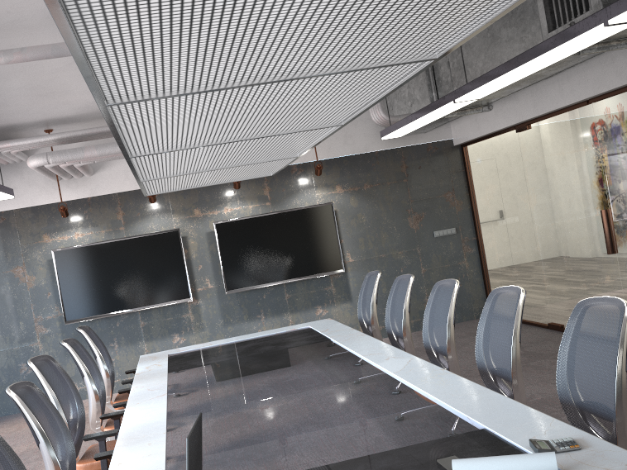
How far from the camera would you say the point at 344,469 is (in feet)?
9.46

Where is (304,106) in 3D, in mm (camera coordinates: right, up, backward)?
(-45, 649, -3703)

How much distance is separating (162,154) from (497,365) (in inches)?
93.9

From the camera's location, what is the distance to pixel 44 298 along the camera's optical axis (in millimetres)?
9183

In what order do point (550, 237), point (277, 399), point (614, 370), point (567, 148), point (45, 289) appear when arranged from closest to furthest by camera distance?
point (614, 370), point (277, 399), point (567, 148), point (550, 237), point (45, 289)

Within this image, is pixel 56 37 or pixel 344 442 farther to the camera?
pixel 56 37

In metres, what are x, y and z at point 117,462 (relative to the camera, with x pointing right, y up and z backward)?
(-0.94, -1.10, -3.49)

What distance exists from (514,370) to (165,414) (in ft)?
6.70

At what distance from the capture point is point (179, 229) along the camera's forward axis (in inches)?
370

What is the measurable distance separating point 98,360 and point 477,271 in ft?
19.0

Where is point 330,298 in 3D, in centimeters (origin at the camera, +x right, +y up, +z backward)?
(23, -86, -990)

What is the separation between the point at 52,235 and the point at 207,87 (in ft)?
23.2

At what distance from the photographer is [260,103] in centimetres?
340

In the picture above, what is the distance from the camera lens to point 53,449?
357 centimetres

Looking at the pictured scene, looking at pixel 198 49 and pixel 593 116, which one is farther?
pixel 593 116

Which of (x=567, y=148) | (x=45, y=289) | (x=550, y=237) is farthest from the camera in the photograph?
(x=45, y=289)

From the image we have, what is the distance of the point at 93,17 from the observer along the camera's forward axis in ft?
5.85

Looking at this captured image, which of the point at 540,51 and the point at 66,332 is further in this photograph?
the point at 66,332

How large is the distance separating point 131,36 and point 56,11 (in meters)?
0.37

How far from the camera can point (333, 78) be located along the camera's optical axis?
312 centimetres

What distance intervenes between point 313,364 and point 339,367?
312 millimetres

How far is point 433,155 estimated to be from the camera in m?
10.2

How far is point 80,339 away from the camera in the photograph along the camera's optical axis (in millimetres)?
9263
